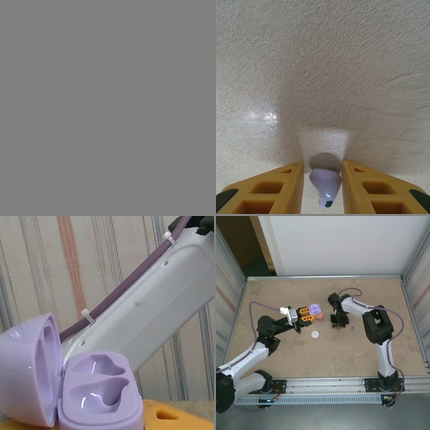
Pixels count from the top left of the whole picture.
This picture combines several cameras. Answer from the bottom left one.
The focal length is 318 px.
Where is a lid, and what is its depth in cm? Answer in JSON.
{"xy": [26, 368], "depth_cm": 6.8}
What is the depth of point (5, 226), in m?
0.84
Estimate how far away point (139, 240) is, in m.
0.74
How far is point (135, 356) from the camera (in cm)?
26.0
